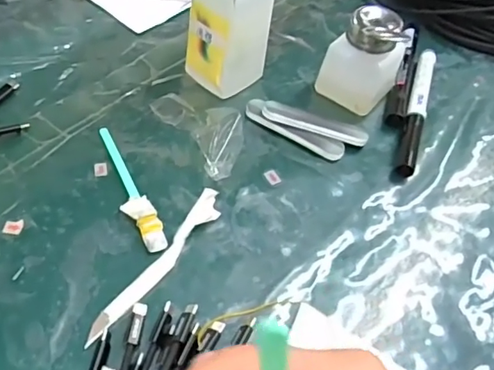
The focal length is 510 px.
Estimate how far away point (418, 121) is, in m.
0.429
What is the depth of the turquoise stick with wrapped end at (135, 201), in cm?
37.3
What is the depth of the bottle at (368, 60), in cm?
42.4
